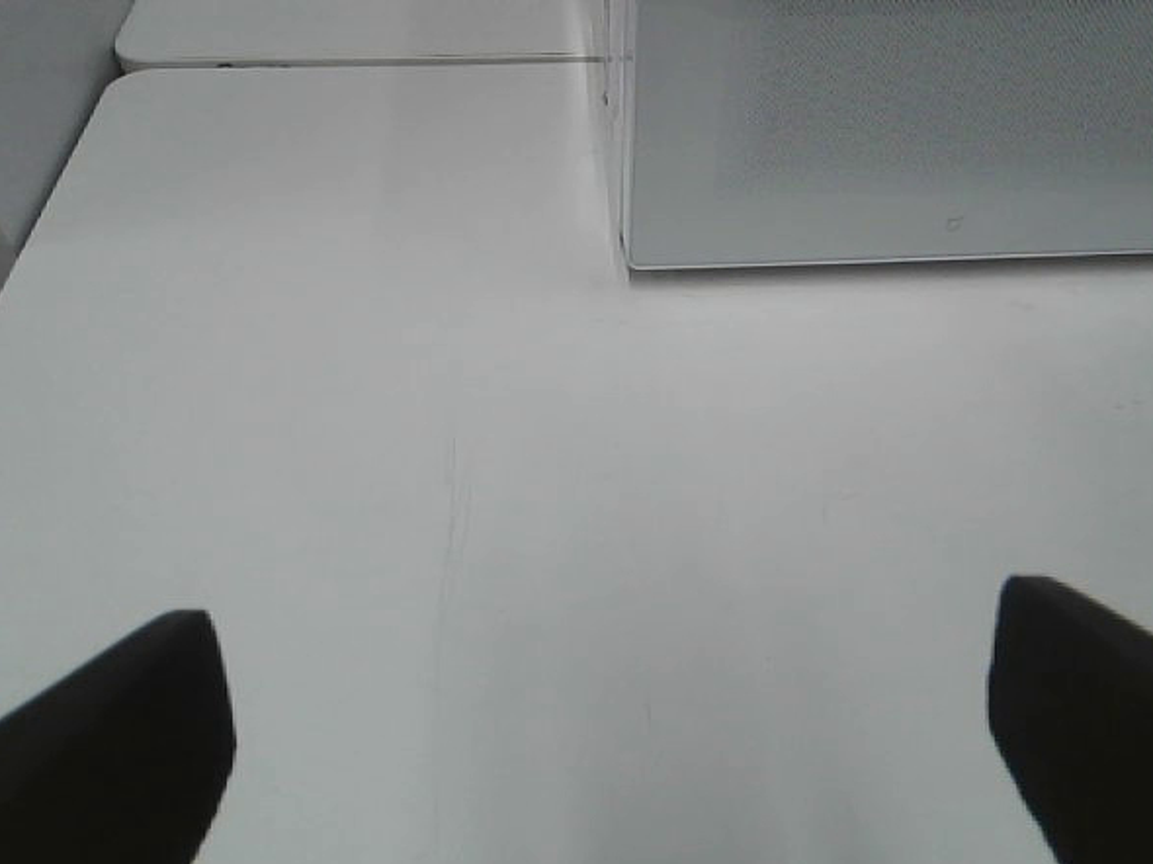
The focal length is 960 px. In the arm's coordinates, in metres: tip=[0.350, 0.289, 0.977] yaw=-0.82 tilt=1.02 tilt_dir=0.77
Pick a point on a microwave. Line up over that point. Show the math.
Microwave: at (786, 131)
Spot straight below the gripper: below the picture
Offset right in the picture: about 0.082 m
Offset up in the picture: about 0.357 m
Picture right, in the arm's axes = (cos(yaw), sin(yaw)) = (cos(-0.82), sin(-0.82)) = (0.682, -0.731)
Picture up, in the arm's axes = (-sin(yaw), cos(yaw)) = (0.731, 0.682)
Move = offset right * picture right + offset up * picture up = 0.082 * (0.682, -0.731) + 0.357 * (0.731, 0.682) = (0.317, 0.184) m
New position = tip + move = (0.350, 0.289) + (0.317, 0.184) = (0.667, 0.473) m
Length of the move = sqrt(0.317^2 + 0.184^2) = 0.367 m
Lined up before moving (within 0.02 m)? 0.367 >= 0.02, so no
